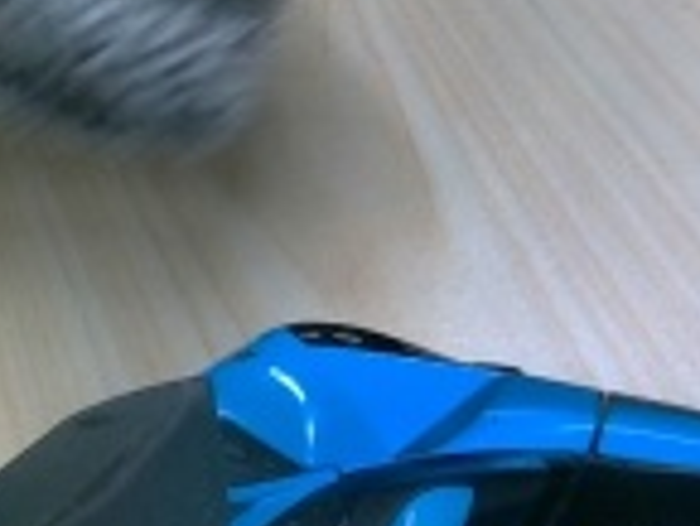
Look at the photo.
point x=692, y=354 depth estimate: 0.139 m
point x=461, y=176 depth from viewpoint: 0.173 m
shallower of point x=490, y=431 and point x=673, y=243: point x=490, y=431
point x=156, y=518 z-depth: 0.078 m
